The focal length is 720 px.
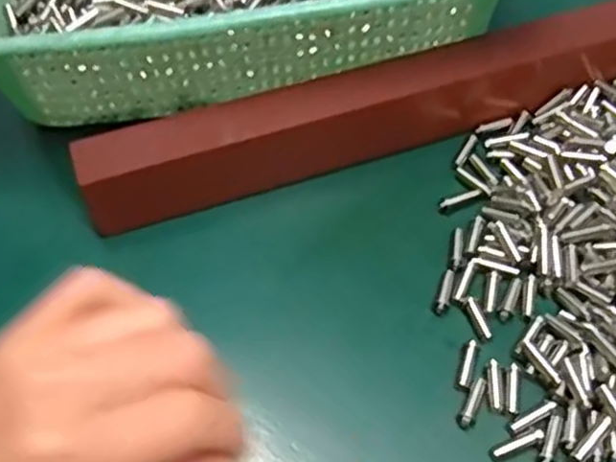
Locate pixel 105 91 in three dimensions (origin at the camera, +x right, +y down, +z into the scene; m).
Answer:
(-0.094, -0.065, 0.344)

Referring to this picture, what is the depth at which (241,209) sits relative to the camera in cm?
33.8

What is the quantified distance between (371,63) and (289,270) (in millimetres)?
110

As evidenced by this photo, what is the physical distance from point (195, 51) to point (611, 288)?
209 millimetres

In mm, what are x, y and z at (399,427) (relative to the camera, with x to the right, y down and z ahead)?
(39, 83, 298)

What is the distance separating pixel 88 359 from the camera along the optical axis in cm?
19.8

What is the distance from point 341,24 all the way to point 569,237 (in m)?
0.139

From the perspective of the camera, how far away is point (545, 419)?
0.890 ft

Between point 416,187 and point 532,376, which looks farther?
point 416,187

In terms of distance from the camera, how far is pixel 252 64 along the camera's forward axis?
345 mm

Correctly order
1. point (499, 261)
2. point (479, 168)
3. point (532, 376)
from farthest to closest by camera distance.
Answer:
point (479, 168) → point (499, 261) → point (532, 376)

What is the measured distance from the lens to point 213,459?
213 mm

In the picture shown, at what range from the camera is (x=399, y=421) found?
0.299m

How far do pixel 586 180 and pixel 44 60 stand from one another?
24.9cm

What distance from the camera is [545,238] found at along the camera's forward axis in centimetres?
31.4

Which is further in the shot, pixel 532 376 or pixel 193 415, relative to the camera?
pixel 532 376

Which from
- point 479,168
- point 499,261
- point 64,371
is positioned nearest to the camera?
point 64,371

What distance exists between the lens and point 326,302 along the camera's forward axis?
0.314 meters

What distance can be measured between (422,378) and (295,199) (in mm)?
102

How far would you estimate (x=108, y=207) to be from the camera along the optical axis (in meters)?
0.322

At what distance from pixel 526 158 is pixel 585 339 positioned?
98 millimetres

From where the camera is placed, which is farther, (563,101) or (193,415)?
(563,101)

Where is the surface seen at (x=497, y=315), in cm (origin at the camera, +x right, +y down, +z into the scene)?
(8.1, 3.6, 30.1)
